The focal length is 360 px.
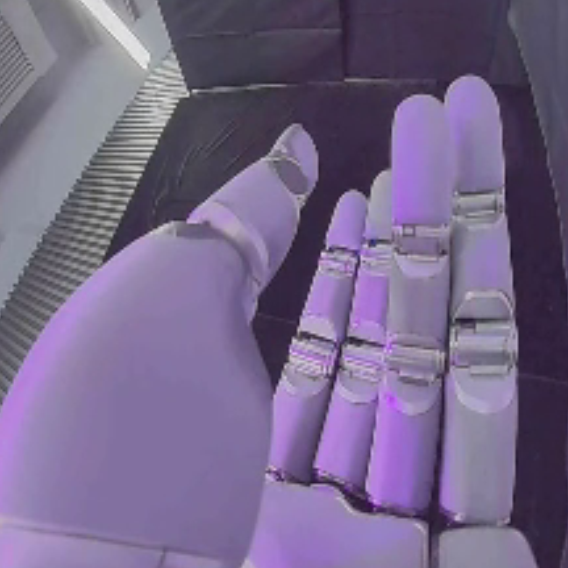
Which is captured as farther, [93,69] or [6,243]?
[93,69]

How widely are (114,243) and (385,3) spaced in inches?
44.85

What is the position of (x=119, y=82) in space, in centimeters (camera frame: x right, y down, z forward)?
(-97.0, -97.6, 185.8)

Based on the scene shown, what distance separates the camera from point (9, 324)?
115.7 centimetres

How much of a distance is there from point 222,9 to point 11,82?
3.752 ft

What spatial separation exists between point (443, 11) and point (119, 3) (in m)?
2.12

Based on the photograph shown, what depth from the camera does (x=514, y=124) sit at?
97.7 centimetres

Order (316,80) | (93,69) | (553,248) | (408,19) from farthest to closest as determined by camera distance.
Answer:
1. (93,69)
2. (316,80)
3. (408,19)
4. (553,248)

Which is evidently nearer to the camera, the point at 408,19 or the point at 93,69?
the point at 408,19

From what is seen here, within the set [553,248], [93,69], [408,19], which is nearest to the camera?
[553,248]

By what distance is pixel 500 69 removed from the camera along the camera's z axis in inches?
40.14

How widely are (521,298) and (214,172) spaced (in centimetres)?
97.4

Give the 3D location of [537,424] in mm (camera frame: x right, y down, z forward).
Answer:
(534, 233, 628)

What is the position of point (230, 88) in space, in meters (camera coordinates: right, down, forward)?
(-0.224, -0.683, 1.446)

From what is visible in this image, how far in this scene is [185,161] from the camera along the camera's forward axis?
1.26 m

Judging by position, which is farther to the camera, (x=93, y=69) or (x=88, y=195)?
(x=93, y=69)

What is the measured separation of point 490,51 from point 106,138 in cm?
171.9

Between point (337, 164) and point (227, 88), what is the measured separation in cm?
69.1

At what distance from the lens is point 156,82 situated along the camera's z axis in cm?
172.9

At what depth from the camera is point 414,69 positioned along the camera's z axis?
114.9 cm

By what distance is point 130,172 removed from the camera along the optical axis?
138.2cm

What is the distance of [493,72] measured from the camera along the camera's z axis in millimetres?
1039

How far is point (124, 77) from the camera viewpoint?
188.5cm
